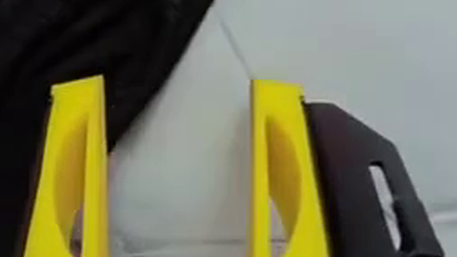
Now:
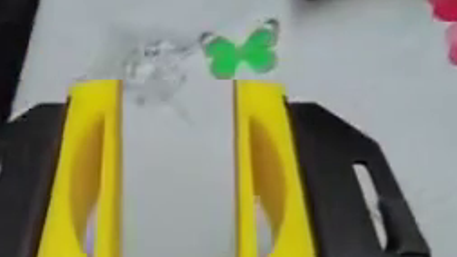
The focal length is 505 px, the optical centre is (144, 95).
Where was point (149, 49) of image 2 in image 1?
out of view
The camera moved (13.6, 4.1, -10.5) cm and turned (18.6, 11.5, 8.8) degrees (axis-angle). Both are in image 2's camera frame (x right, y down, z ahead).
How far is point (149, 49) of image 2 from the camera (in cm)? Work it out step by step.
Match in image 1: out of view, so can't triangulate
Depth by eye: about 23.6 cm
